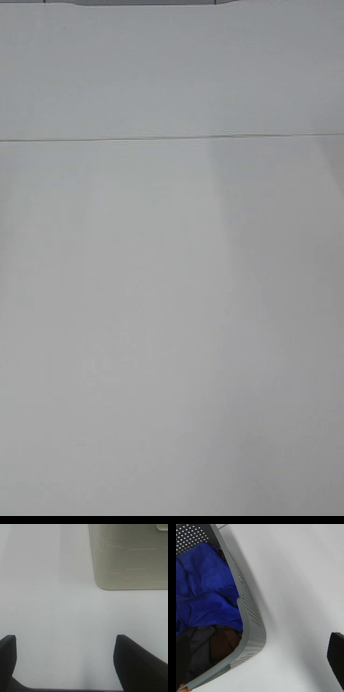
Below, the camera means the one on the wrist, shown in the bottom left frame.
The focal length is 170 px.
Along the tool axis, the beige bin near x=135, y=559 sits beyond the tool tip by 0.222 m.
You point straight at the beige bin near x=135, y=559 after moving 0.131 m right and 0.031 m up.
